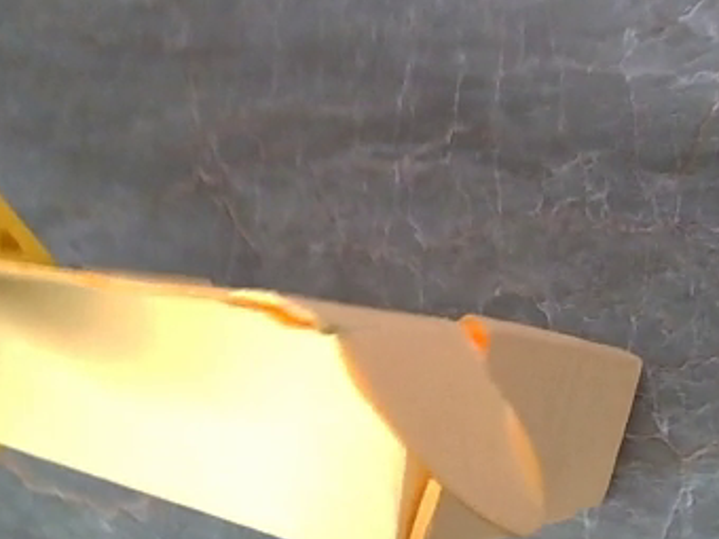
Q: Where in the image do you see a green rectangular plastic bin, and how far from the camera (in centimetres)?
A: Can't see any green rectangular plastic bin.
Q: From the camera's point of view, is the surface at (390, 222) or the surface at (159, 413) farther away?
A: surface at (390, 222)
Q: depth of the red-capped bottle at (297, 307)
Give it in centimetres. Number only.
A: No red-capped bottle in this image.
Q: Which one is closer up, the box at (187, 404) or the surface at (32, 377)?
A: box at (187, 404)
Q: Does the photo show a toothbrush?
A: No.
